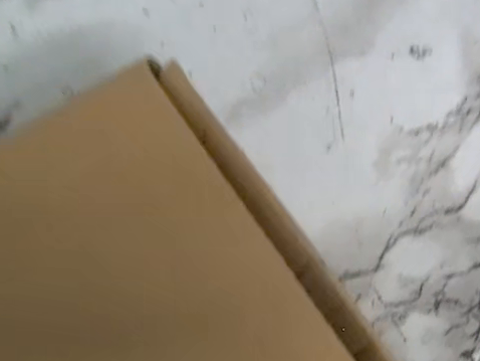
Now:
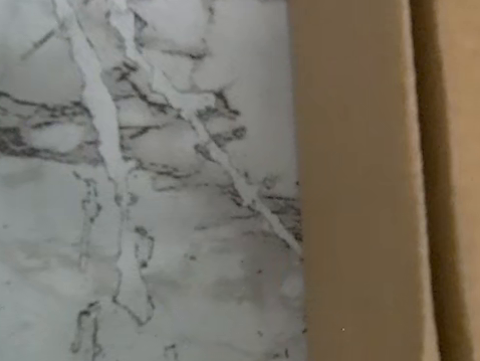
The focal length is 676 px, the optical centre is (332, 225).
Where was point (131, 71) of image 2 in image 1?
out of view
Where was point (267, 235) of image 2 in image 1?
out of view
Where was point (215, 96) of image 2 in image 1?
out of view
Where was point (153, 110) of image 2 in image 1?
out of view
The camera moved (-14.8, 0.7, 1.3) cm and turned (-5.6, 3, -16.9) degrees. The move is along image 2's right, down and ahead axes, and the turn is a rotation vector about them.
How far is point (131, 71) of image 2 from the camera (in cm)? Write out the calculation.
In image 1: out of view, so can't triangulate
Estimated depth ≈ 14.0 cm
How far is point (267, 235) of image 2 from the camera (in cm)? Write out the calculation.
In image 1: out of view, so can't triangulate
Estimated depth ≈ 14.8 cm
